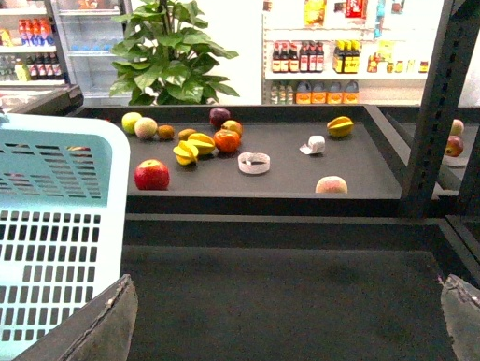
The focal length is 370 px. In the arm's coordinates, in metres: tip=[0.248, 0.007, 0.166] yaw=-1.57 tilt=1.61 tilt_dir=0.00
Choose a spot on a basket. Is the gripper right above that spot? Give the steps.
Basket: at (39, 186)
Where the gripper would land: below the picture
Error right in the picture ≈ -0.269 m
Error up in the picture ≈ 0.327 m
Picture right, in the arm's axes = (cos(yaw), sin(yaw)) = (cos(-1.57), sin(-1.57)) = (0.001, -1.000)
Picture up, in the arm's axes = (-sin(yaw), cos(yaw)) = (1.000, 0.001)
Move = error right × picture right + error up × picture up = -0.269 × (0.001, -1.000) + 0.327 × (1.000, 0.001) = (0.327, 0.269) m
Goal = tip + move = (0.248, 0.007) + (0.327, 0.269) = (0.575, 0.276) m
Length of the move = √(0.327² + 0.269²) = 0.423 m
Lined up (within 0.02 m)? 0.423 ≥ 0.02, so no
